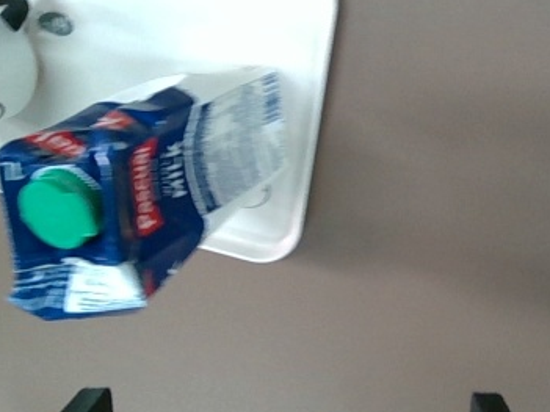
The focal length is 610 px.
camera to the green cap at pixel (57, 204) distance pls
22.8cm
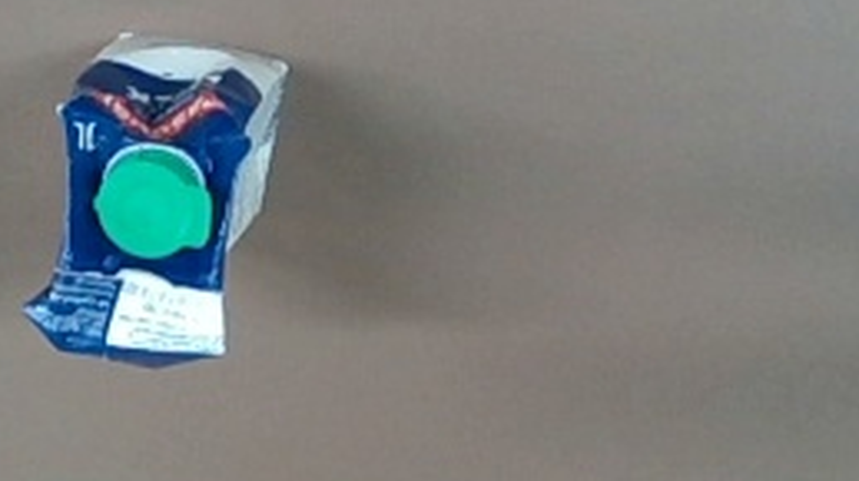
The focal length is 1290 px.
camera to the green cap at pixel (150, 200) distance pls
38.0cm
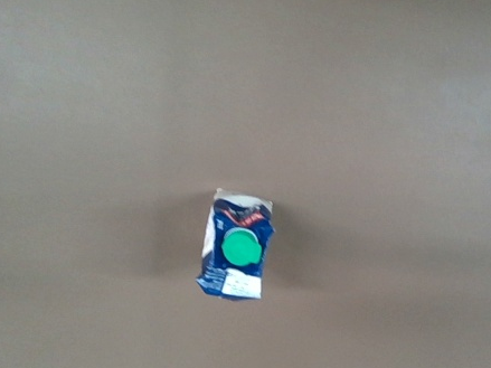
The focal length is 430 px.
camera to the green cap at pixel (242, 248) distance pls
39.3cm
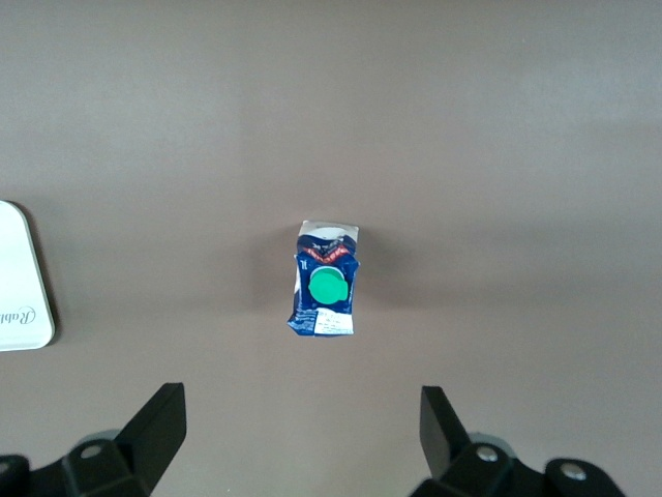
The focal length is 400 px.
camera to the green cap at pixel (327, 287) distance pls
35.6cm
